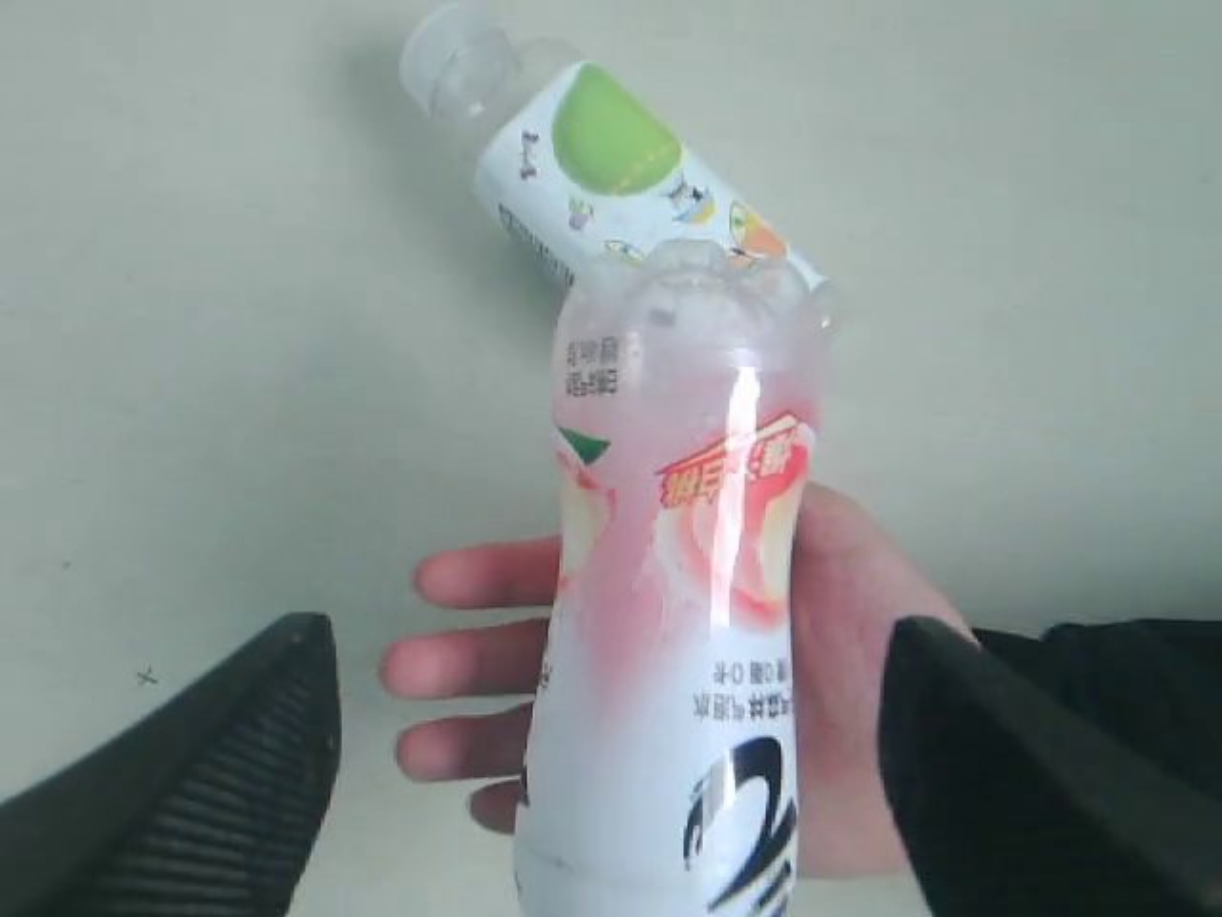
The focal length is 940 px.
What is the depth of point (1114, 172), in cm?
36.2
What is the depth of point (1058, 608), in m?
0.345
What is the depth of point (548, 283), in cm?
38.0
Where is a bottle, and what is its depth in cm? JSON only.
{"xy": [579, 170], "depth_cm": 31.7}
